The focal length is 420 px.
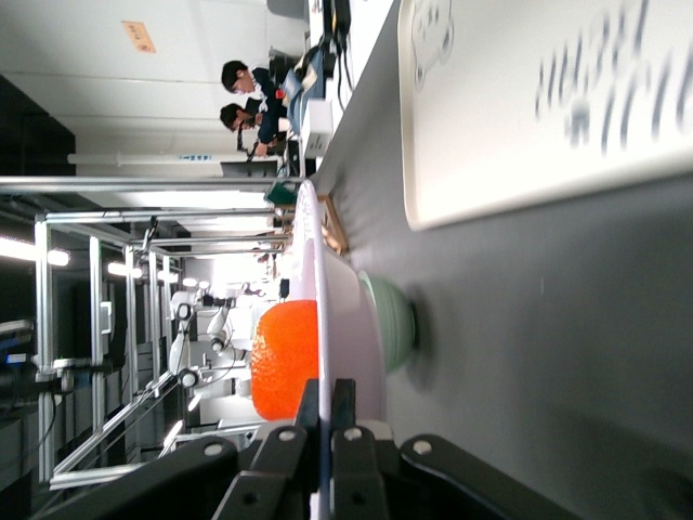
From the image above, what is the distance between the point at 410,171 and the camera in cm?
49.1

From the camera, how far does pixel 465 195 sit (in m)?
0.369

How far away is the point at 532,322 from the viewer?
287 millimetres

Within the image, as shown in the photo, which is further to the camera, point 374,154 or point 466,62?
point 374,154

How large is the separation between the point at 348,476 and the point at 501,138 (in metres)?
0.280

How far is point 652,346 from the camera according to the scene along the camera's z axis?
197 millimetres

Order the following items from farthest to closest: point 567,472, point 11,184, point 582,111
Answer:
point 11,184 > point 567,472 > point 582,111

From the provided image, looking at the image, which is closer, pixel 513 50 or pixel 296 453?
pixel 296 453

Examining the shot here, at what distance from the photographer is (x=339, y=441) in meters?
0.115

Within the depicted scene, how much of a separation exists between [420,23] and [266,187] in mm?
1067

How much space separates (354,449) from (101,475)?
7.591 ft

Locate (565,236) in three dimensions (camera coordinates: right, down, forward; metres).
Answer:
(0.130, -0.015, 0.251)

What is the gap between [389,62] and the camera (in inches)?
22.71

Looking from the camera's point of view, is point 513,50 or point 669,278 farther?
point 513,50

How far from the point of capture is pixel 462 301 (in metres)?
0.389

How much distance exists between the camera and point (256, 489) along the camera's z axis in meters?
0.088

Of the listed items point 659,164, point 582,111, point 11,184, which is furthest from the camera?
point 11,184

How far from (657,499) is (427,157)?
344mm

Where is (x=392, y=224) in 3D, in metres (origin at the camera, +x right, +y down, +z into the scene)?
(0.060, -0.052, 0.594)

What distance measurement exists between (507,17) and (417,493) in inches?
12.43

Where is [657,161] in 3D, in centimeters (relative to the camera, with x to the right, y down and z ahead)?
(13.9, -4.5, 18.7)

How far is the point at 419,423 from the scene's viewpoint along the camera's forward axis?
516 mm

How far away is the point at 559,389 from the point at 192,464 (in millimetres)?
235
